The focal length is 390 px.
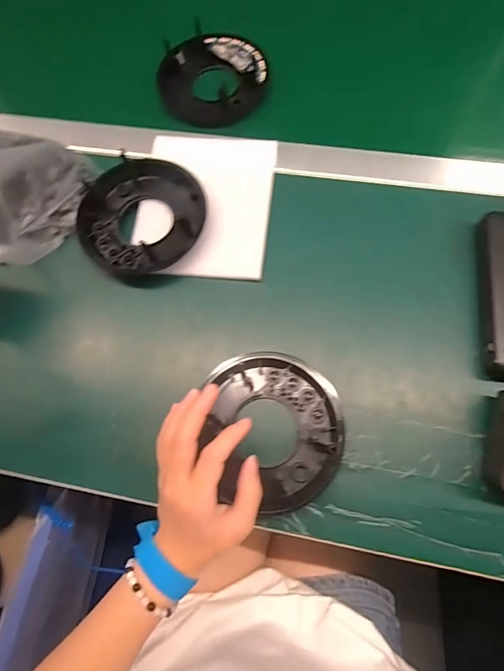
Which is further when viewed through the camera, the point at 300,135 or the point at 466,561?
the point at 300,135

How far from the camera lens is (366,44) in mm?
616

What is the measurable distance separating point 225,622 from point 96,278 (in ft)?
1.26

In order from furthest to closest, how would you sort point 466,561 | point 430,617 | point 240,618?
point 430,617, point 240,618, point 466,561

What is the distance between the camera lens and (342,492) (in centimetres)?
32.3

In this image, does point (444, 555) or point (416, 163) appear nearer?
point (444, 555)

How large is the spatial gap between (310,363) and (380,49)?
22.33 inches

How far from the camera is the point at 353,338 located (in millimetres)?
358

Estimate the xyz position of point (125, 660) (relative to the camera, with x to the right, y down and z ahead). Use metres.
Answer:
(-0.094, 0.241, 0.291)

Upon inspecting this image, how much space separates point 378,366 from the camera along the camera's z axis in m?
0.35

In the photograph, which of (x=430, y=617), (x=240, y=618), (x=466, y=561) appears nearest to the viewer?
(x=466, y=561)

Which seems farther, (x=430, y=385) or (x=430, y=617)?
(x=430, y=617)

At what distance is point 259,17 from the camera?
1.994 ft

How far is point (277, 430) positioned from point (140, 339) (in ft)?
0.78

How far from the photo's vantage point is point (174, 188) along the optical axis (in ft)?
1.33

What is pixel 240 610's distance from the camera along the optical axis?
1.314 feet

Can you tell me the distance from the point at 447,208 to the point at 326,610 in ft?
1.37

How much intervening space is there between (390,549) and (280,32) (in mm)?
722

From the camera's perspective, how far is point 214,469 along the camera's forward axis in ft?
0.90

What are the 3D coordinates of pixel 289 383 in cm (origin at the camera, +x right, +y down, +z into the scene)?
(3.4, 4.3, 34.9)

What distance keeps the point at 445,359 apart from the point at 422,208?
0.537 ft

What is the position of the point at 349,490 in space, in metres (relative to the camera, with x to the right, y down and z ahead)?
(0.081, 0.128, 0.323)

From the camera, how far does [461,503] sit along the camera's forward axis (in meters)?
0.32
